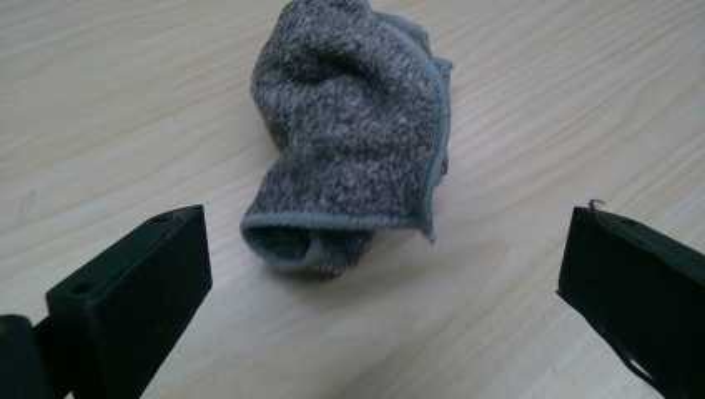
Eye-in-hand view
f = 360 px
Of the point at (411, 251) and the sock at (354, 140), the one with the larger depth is the point at (411, 251).
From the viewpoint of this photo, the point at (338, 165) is fourteen centimetres away.
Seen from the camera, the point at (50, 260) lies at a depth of seventeen centimetres.
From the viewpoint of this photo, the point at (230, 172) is nineteen centimetres away.
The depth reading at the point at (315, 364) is fourteen centimetres.
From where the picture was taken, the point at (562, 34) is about twenty-five centimetres away.
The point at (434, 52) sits twenty-four centimetres from the camera.
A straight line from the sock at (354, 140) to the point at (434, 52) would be fourteen centimetres long.
